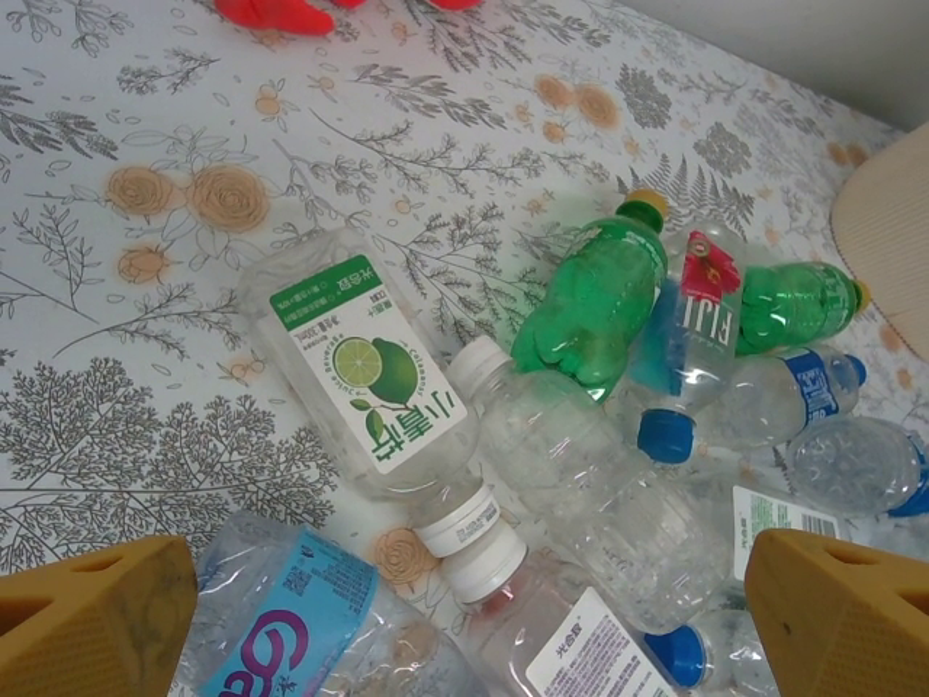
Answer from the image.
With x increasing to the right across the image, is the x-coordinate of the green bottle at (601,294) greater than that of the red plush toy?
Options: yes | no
yes
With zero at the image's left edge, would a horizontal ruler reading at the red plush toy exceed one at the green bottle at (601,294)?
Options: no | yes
no
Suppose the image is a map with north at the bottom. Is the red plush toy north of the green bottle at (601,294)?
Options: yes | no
no
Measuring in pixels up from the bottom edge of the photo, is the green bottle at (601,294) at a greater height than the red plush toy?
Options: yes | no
no
